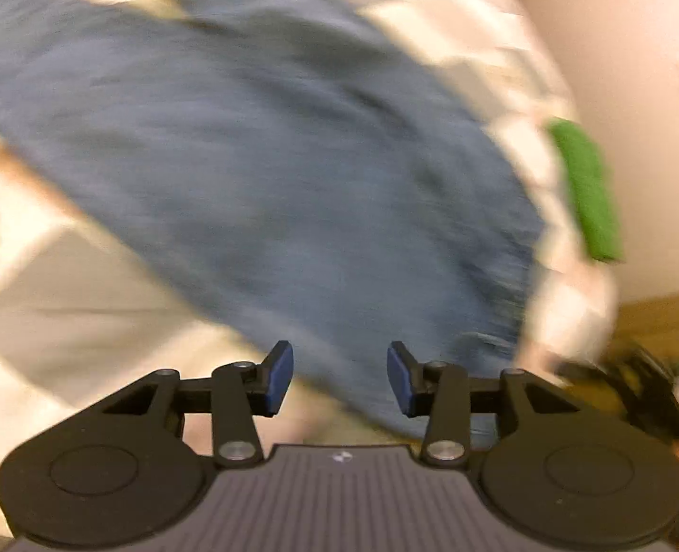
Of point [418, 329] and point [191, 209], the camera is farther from point [418, 329].
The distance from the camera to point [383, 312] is 30 cm.
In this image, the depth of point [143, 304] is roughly 22 cm.
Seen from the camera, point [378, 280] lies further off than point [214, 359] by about 7 cm.
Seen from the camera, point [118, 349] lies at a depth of 20 cm.
